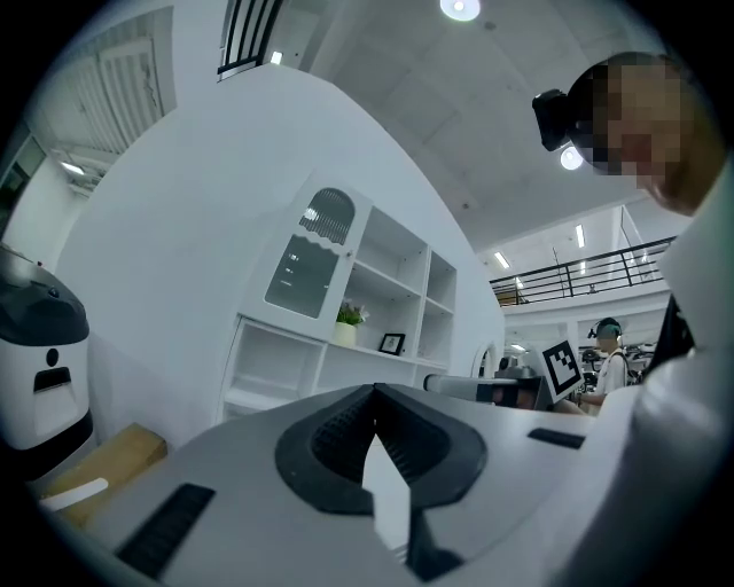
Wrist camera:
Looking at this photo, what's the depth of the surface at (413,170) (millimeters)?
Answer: 1492 mm.
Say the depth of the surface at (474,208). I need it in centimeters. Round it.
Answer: 423 cm.
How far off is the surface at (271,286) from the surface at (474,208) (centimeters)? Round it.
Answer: 556 cm.
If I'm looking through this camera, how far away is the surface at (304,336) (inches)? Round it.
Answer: 21 in.
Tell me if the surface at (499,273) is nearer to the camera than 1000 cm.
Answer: Yes.
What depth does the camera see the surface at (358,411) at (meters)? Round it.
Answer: 0.09 m.
